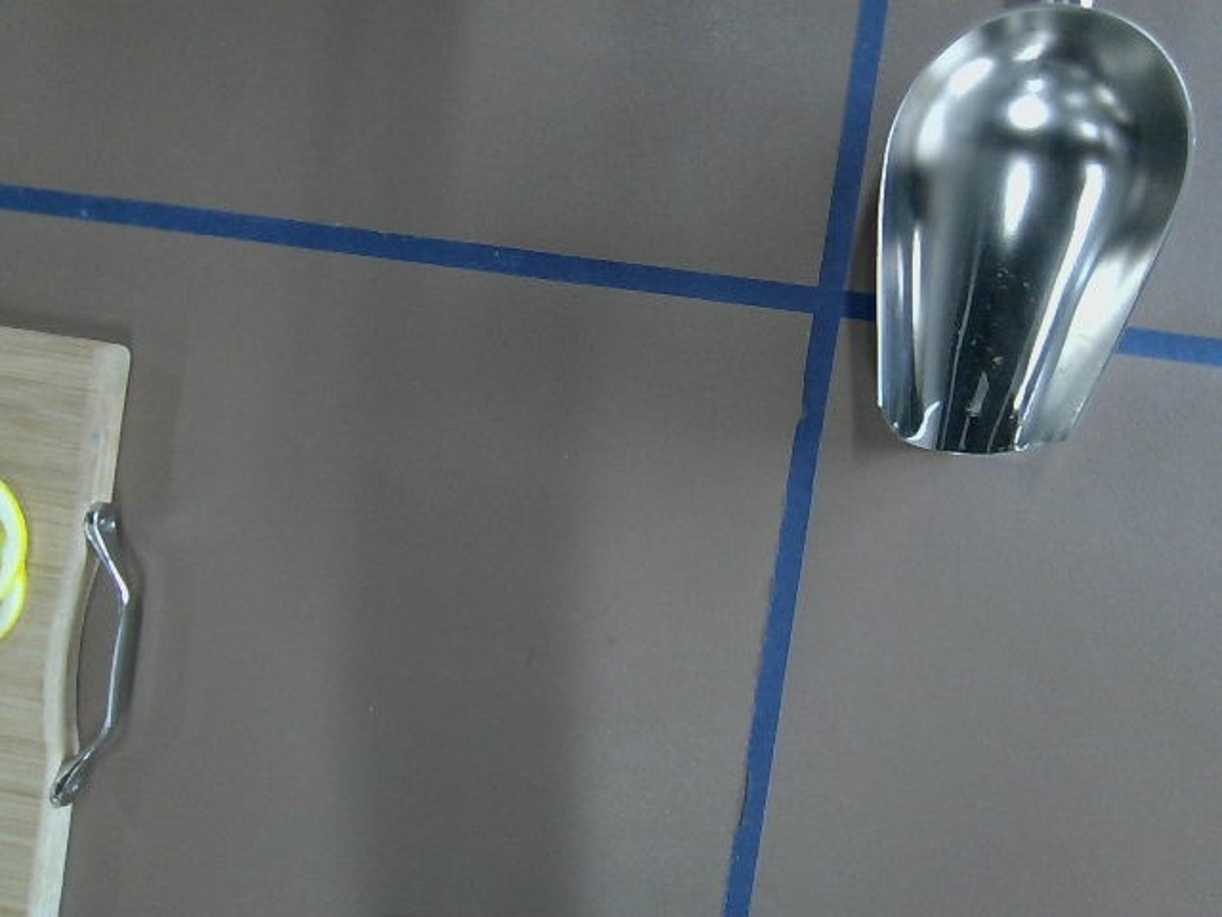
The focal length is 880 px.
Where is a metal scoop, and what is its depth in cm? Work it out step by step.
Position in the image: (1024, 230)
Edges: (879, 181), (1147, 277)
Apparent span = √((1147 - 879)² + (277 - 181)²) = 285 px
True span ≈ 9.4 cm
Depth = focal length · true span / apparent span = 880 · 9.4 / 285 = 29.0 cm
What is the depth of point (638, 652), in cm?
33.9
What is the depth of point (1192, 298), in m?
0.322
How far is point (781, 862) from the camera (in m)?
0.340
